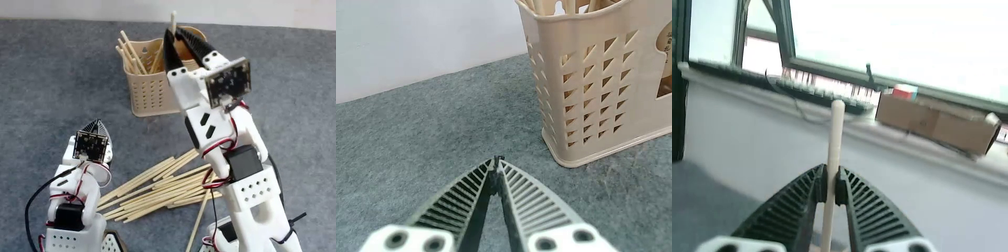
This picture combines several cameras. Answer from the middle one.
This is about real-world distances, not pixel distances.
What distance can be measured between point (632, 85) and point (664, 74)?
0.030 metres

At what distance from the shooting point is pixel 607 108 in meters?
0.207

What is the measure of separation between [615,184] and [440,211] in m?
0.190

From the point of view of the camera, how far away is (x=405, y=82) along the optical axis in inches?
18.89

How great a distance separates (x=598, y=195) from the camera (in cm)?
22.1

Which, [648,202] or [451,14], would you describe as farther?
[451,14]

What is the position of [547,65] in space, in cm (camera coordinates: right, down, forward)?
(3.2, -4.4, 17.3)

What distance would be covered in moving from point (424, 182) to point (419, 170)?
23 millimetres

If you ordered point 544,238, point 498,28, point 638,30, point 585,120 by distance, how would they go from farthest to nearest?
point 498,28 → point 585,120 → point 638,30 → point 544,238

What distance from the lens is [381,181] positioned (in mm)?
302

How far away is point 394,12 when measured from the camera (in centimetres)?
39.4

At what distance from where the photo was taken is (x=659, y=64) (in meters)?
0.188

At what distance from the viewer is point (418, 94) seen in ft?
1.440

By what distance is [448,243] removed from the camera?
0.225 feet

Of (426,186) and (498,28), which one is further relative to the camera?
(498,28)

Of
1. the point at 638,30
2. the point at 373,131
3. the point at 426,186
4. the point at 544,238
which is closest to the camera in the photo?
the point at 544,238

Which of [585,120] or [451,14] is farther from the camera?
[451,14]

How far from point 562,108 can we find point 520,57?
0.275 meters

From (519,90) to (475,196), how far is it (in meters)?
0.288

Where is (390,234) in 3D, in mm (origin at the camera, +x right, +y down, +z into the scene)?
(-34, 33, 71)

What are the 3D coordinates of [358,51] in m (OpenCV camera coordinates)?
(-0.264, -0.135, 0.431)

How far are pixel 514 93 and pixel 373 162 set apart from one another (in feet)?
0.743

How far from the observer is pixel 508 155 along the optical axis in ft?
0.925
